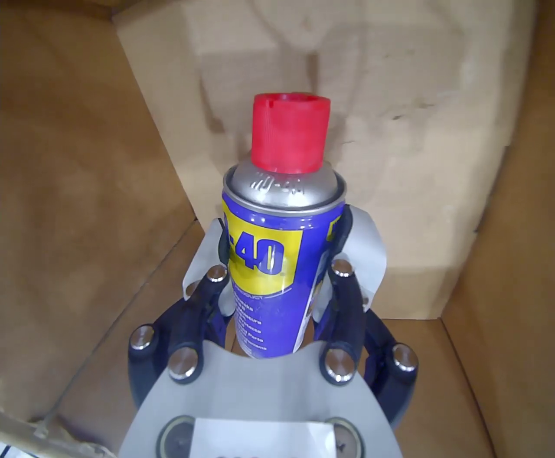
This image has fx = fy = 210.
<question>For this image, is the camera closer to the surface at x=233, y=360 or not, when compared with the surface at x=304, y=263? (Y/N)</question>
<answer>Y.</answer>
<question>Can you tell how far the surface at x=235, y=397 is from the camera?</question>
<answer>5.5cm.</answer>
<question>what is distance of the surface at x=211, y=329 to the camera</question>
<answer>8.0cm.</answer>
